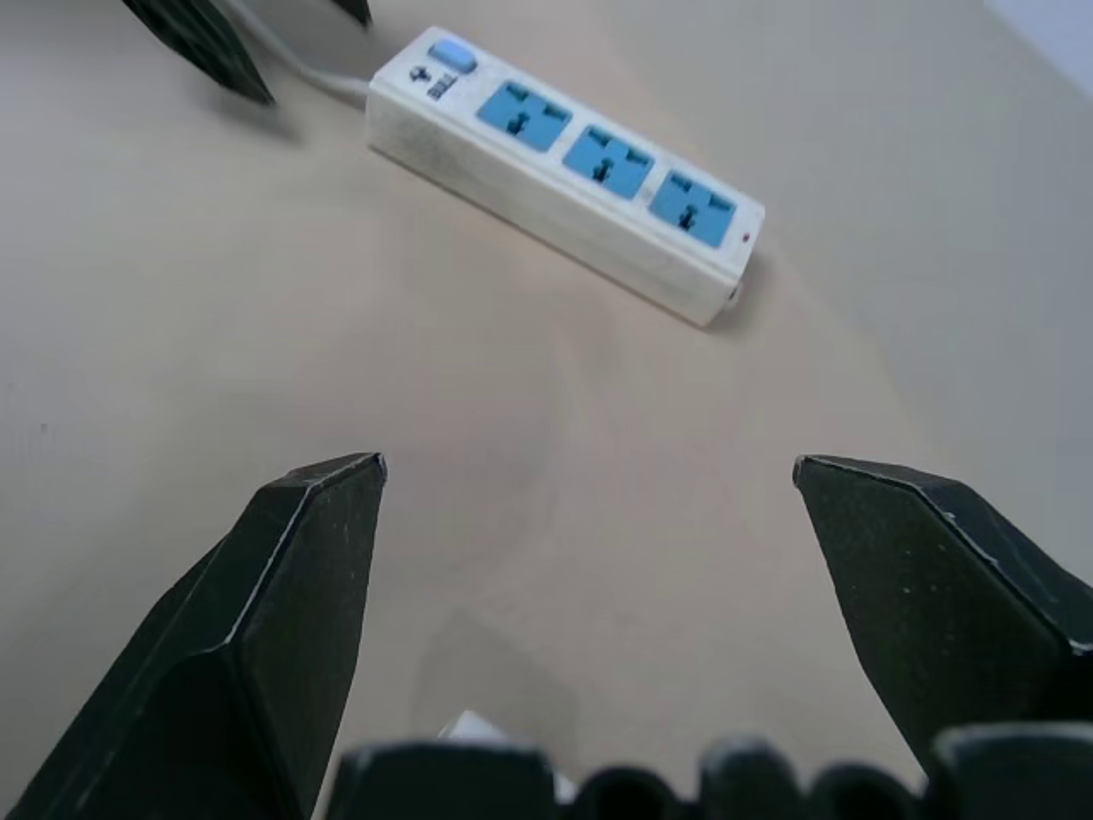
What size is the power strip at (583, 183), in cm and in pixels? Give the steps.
Real span ~ 16.9 cm
Endpoints: (379, 72), (743, 271)
Apparent span = sqrt((743 - 379)**2 + (271 - 72)**2) = 415 px
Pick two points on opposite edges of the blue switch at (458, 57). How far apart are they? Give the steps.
Real span ~ 2.0 cm
Endpoints: (435, 43), (476, 68)
Apparent span = sqrt((476 - 435)**2 + (68 - 43)**2) = 48 px
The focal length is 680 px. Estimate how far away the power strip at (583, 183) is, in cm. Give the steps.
Distance = focal length * real span / apparent span = 680 * 16.9 / 415 = 27.7 cm
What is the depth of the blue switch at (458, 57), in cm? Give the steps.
Distance = focal length * real span / apparent span = 680 * 2.0 / 48 = 28.3 cm
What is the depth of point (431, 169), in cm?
28.8
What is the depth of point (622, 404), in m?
0.26
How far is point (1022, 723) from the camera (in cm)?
6.0
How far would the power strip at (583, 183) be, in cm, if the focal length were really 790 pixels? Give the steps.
Distance = focal length * real span / apparent span = 790 * 16.9 / 415 = 32.2 cm
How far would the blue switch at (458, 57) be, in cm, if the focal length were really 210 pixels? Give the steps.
Distance = focal length * real span / apparent span = 210 * 2.0 / 48 = 8.8 cm
